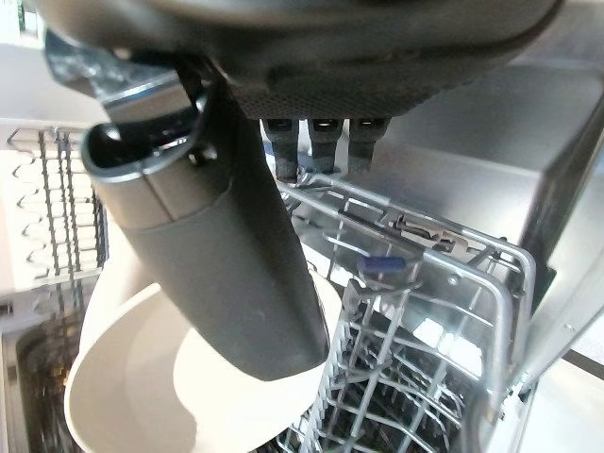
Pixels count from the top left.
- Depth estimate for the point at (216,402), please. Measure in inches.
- 10 in.
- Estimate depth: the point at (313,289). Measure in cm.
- 9 cm.
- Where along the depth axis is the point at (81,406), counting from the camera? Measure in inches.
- 7 in.
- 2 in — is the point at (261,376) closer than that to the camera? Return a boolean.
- False
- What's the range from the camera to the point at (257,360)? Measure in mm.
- 83 mm.
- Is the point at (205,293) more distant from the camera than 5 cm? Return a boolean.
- True
